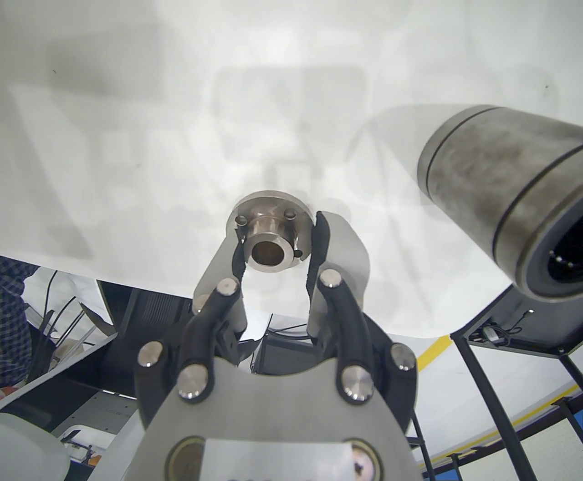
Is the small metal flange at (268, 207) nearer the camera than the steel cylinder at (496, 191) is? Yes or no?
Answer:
no
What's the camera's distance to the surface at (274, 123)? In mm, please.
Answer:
Somewhere near 104mm.
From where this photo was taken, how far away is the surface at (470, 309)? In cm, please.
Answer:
About 16.7cm.
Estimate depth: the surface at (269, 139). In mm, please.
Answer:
Roughly 108mm from the viewpoint.
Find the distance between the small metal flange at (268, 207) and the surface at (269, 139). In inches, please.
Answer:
Best guess: 1.4in.
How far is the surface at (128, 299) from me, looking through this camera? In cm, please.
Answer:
It's roughly 61.6cm from the lens.
